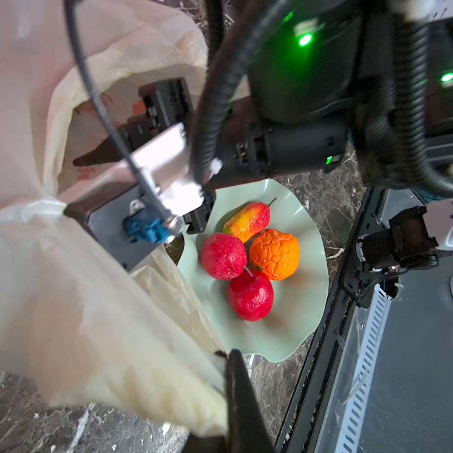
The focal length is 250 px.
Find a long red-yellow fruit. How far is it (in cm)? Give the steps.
Pixel: (245, 225)
Edge pixels: (239, 211), (258, 233)
Span in the image = √((258 − 239)² + (233 − 211)²) = 29 px
Actual span ≈ 3.9 cm
Distance = focal length × actual span / span in the image = 250 × 3.9 / 29 = 33.6 cm
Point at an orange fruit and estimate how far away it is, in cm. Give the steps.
Pixel: (276, 247)
Edge pixels: (259, 236), (295, 270)
Span in the image = √((295 − 259)² + (270 − 236)²) = 50 px
Actual span ≈ 6.4 cm
Distance = focal length × actual span / span in the image = 250 × 6.4 / 50 = 32.0 cm
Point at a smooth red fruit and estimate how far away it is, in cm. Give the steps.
Pixel: (223, 257)
Edge pixels: (202, 246), (243, 266)
Span in the image = √((243 − 202)² + (266 − 246)²) = 46 px
Actual span ≈ 5.5 cm
Distance = focal length × actual span / span in the image = 250 × 5.5 / 46 = 29.9 cm
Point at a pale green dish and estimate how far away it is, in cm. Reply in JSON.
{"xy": [270, 337], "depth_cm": 31.3}
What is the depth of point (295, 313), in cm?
34.1
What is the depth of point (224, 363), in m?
0.083
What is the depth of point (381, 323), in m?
0.467
